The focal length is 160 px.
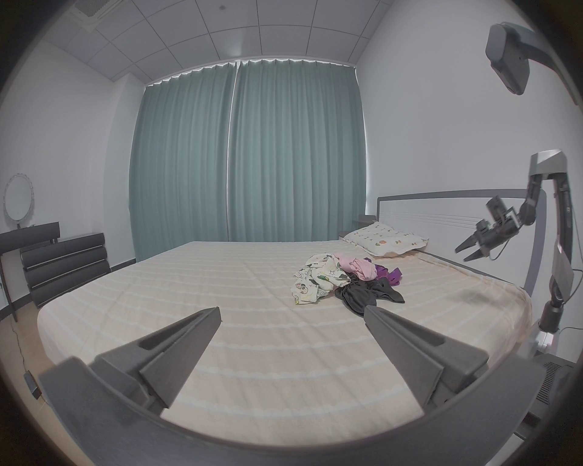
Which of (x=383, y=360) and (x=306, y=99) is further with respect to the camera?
(x=306, y=99)

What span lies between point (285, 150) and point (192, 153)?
118.4cm

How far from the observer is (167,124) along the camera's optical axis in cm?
154.6

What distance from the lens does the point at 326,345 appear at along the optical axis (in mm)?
317

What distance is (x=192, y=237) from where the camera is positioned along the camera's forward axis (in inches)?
72.15

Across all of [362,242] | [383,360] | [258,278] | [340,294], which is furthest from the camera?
[362,242]

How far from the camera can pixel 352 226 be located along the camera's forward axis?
195.9 cm

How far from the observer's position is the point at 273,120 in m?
1.654

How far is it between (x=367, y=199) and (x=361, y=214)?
0.209 m

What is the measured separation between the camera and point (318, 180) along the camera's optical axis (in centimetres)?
180.4

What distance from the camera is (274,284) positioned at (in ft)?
2.097

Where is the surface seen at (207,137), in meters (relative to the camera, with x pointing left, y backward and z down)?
(1.033, -1.633, -1.188)

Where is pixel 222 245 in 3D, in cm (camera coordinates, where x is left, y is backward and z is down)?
(60.5, -131.5, 11.2)

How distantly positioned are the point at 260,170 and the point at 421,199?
1618 mm

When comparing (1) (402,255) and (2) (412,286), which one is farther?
(1) (402,255)

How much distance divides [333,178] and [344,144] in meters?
0.474

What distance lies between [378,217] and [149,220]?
294.9 centimetres

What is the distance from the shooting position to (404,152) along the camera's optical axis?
3.595 ft

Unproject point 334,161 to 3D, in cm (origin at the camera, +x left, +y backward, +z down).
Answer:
(-52.8, -178.3, -86.9)

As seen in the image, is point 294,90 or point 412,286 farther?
point 294,90

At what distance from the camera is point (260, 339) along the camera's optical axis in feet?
1.111

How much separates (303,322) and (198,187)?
1950mm

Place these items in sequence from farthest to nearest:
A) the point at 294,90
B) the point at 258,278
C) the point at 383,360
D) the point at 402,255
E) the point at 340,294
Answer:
the point at 294,90 > the point at 402,255 > the point at 258,278 > the point at 340,294 > the point at 383,360
